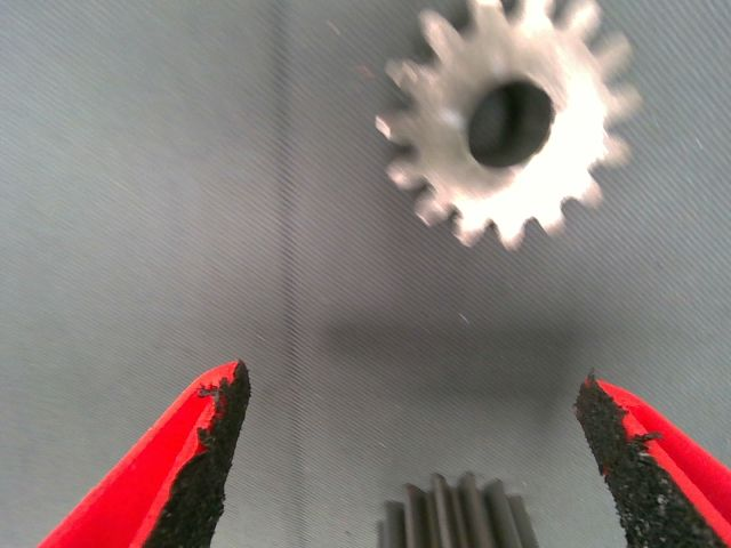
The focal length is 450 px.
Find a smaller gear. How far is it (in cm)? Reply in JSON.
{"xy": [457, 510], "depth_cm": 14.6}
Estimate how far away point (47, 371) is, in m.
0.13
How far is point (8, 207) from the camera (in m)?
0.11
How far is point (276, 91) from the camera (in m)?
0.10
